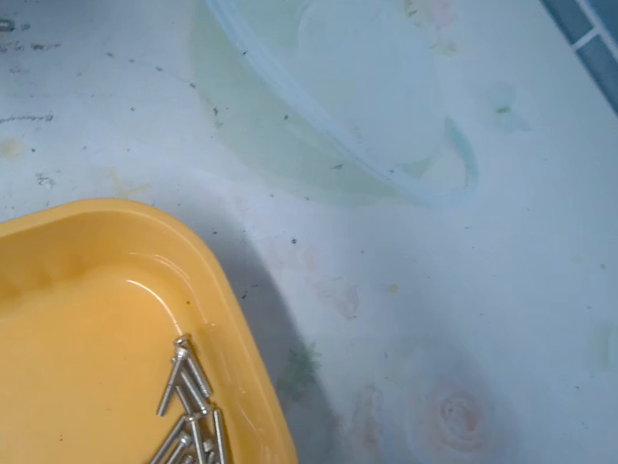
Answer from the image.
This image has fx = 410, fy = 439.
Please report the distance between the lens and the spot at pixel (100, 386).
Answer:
0.191 m
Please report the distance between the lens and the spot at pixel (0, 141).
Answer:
0.213 m
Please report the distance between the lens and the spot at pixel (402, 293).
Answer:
0.287 m
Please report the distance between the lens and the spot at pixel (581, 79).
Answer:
0.441 m
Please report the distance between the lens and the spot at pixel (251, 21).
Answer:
0.310 m
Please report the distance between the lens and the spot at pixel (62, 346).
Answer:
0.190 m
